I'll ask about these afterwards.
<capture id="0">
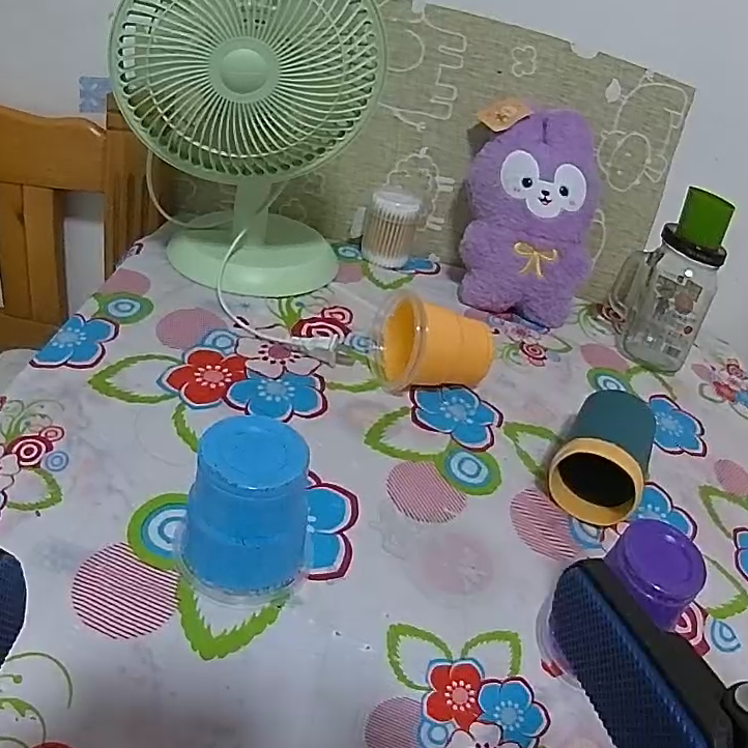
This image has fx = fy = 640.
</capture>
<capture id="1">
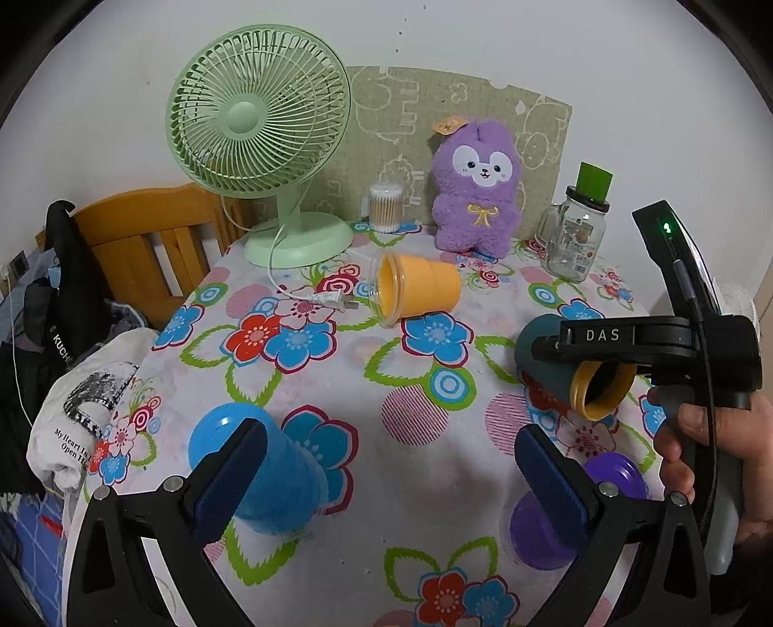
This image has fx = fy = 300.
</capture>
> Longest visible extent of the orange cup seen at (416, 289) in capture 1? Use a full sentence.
The overall length of the orange cup seen at (416, 289) in capture 1 works out to 9.8 centimetres.
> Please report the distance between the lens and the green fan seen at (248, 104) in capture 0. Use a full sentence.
The green fan seen at (248, 104) in capture 0 is at a depth of 45.8 centimetres.
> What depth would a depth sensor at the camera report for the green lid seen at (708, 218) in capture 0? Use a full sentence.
By my estimate, the green lid seen at (708, 218) in capture 0 is 50.2 centimetres from the camera.
